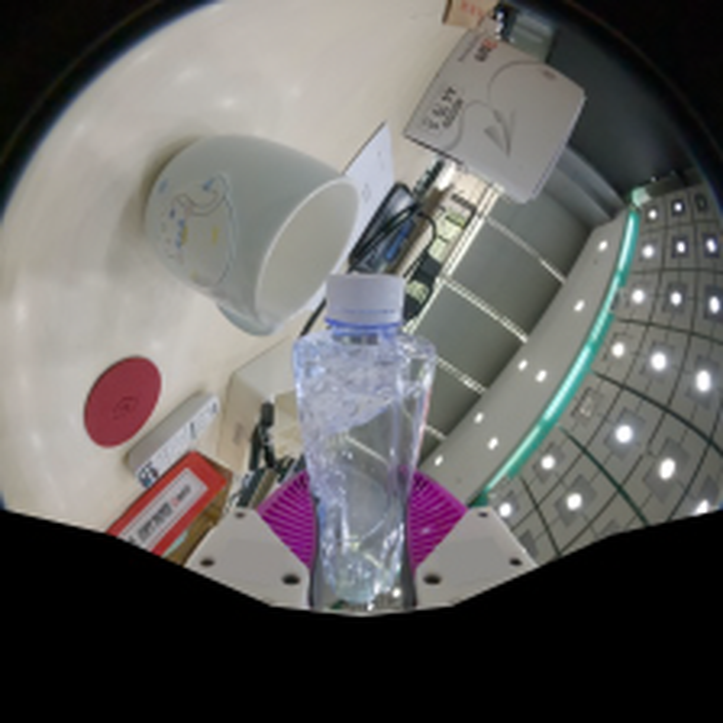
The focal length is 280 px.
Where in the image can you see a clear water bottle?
(363,421)

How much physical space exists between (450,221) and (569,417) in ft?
11.939

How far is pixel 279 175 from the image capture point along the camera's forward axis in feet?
0.286

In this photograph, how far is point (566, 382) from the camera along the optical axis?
9.277ft

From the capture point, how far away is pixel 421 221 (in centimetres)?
151.4

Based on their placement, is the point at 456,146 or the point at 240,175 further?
the point at 456,146

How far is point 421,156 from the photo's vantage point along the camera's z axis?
1.586 ft

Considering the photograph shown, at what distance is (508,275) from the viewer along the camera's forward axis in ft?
14.512

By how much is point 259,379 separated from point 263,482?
83.25 inches

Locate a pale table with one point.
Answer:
(195, 98)

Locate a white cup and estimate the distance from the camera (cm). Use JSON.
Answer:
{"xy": [253, 227], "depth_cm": 8.7}

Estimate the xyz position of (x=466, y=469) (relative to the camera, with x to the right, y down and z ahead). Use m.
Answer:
(1.635, 1.737, 4.027)

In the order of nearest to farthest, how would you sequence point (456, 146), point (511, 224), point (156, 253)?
point (156, 253) < point (456, 146) < point (511, 224)

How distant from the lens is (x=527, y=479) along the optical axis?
2574 mm

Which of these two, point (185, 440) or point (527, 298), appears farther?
point (527, 298)

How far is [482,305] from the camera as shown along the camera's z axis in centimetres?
474.4

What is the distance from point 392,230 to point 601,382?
299.0 centimetres

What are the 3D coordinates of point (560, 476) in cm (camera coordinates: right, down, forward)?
(193.3, 114.0, 207.5)

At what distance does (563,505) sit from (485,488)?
1.548 metres

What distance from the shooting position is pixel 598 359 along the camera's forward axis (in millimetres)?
2375
